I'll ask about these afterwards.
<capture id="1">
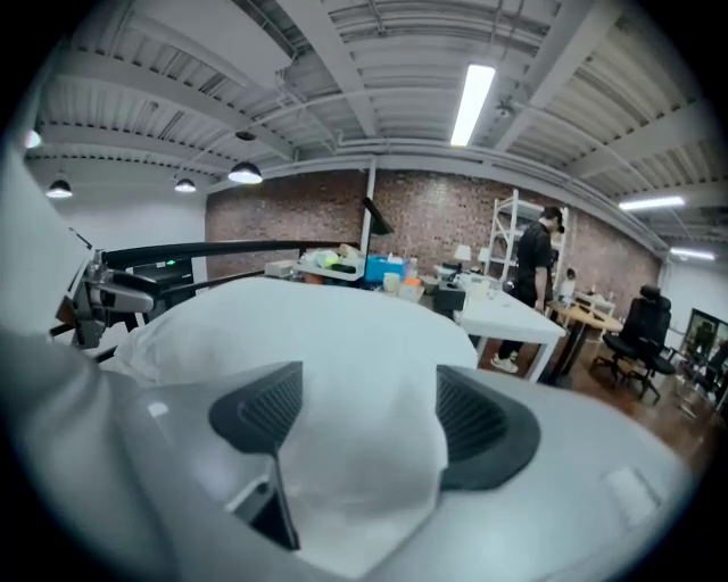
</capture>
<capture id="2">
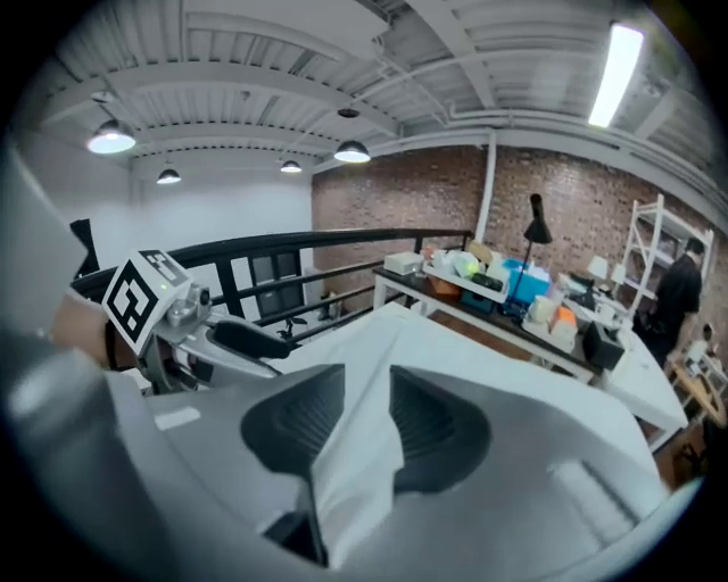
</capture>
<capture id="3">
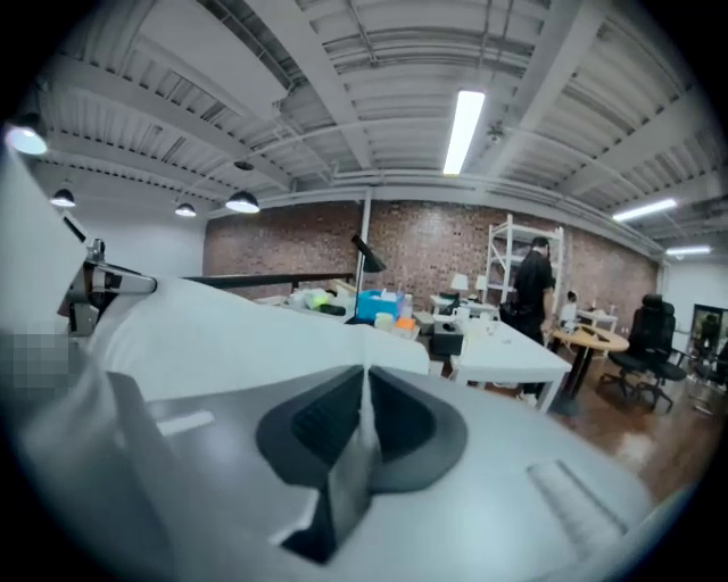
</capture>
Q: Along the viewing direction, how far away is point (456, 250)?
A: 2.61m.
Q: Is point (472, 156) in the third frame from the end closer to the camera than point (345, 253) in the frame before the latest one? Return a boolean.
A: True
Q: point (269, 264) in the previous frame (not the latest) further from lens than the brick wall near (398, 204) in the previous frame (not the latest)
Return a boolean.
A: True
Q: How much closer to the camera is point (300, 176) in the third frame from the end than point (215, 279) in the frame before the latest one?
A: 1.04m.
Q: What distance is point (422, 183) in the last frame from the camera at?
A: 2.66m.
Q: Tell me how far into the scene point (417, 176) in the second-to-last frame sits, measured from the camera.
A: 2.86m.
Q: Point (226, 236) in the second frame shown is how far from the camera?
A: 4.34m.
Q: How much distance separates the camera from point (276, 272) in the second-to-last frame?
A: 5.98m.
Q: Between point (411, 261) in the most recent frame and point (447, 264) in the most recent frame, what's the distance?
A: 0.61m.
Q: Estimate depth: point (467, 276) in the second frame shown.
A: 0.69m.
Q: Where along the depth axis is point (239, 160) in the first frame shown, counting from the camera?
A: 3.32m.
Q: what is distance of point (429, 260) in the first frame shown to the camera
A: 2.78m.
